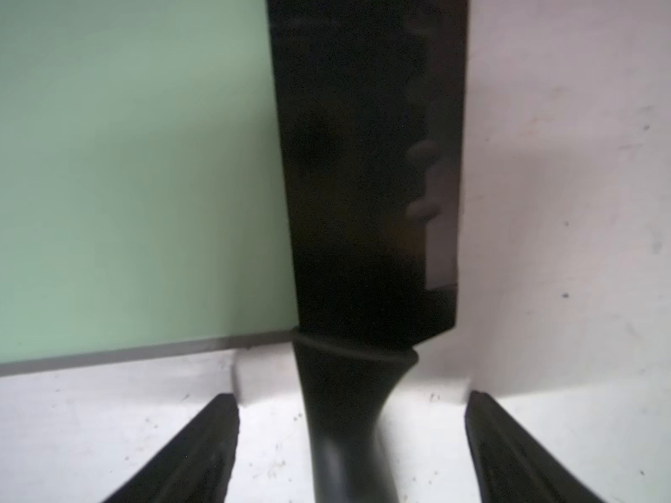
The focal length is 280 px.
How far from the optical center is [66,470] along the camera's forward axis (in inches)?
4.62

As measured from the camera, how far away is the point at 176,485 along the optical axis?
6.6 cm

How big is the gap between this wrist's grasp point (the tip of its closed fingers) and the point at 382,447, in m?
0.026

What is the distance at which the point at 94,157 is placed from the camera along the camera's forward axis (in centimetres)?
7.6

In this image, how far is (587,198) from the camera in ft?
0.249

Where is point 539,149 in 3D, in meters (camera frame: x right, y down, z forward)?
(0.054, -0.025, 0.072)

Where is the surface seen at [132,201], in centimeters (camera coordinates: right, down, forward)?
(-5.5, -1.3, 8.0)

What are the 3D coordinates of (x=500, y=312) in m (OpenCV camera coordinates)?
(0.053, 0.018, 0.089)

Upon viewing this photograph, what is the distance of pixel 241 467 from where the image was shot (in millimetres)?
115

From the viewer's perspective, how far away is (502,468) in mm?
73

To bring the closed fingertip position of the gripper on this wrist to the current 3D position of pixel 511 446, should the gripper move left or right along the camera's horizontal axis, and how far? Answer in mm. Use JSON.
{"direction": "right", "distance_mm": 39}

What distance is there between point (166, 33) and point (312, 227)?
5.3 cm

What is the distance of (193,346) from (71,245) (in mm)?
44

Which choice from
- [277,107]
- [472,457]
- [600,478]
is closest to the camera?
[277,107]

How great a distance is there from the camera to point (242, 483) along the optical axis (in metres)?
0.118

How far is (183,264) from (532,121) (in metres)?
0.103

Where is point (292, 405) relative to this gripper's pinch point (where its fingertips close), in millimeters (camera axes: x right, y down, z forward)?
(-20, 2, 8)

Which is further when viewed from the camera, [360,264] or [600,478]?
[600,478]

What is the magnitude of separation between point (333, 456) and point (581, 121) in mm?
112

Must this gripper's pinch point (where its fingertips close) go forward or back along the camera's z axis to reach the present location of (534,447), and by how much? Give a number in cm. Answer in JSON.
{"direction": "back", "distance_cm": 2.8}

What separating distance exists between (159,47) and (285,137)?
34 mm

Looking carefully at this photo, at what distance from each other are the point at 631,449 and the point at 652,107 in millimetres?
119

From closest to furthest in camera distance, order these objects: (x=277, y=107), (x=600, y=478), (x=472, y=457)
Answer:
(x=277, y=107) < (x=472, y=457) < (x=600, y=478)

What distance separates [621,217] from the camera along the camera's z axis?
0.254 ft

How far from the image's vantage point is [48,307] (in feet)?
0.301

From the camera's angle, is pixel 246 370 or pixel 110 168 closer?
pixel 110 168

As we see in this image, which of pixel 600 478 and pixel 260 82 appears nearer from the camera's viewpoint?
pixel 260 82
